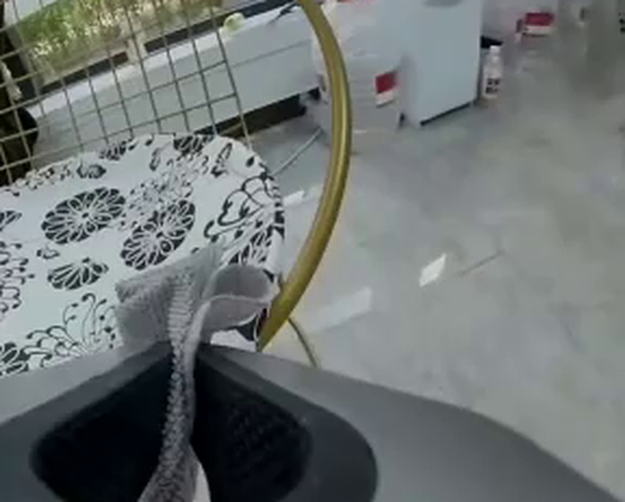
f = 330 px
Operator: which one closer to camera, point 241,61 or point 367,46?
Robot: Point 367,46.
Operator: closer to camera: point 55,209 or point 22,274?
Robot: Point 22,274.
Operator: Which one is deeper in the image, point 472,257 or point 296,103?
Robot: Point 296,103.
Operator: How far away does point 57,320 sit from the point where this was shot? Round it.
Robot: 22 cm.
